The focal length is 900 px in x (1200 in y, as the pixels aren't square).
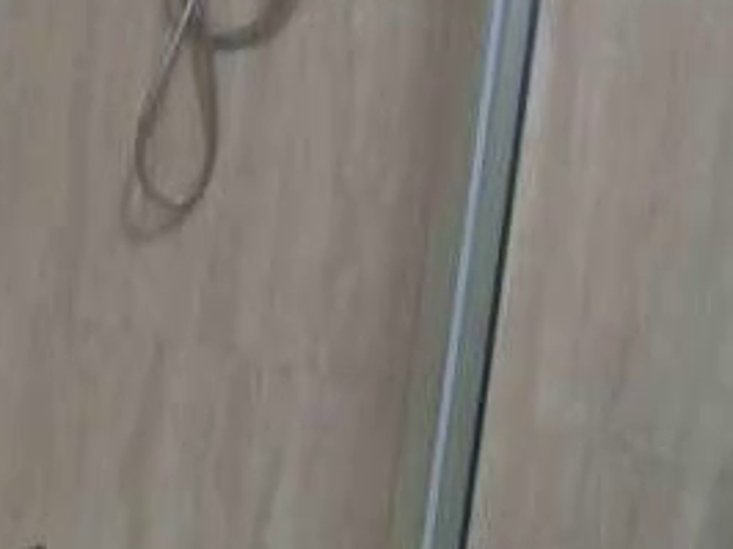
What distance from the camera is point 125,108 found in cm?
133.9

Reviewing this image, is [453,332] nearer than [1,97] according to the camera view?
Yes

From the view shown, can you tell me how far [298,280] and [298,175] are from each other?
0.381ft

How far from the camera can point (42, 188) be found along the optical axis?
1334 millimetres

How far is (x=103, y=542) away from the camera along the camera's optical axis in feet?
4.290

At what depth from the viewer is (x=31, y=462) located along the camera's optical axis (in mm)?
1314

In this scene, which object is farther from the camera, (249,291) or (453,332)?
(249,291)

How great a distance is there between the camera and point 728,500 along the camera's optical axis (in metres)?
1.314

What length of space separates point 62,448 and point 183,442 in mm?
189

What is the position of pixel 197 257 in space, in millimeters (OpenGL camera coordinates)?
(-254, 20, -1328)

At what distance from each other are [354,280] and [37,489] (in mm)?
536

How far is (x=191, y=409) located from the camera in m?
1.316

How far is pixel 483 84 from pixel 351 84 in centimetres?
44.7

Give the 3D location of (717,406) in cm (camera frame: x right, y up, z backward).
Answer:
(47.1, -13.5, -132.0)

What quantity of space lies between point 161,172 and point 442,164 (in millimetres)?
414

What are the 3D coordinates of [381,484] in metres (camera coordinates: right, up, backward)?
(0.019, -0.224, -1.310)

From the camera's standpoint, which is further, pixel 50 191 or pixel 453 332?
pixel 50 191

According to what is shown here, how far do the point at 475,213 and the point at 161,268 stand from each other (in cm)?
58.2

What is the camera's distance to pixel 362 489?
1.310 meters

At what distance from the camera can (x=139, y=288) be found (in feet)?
4.350

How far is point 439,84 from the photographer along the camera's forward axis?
4.351 ft
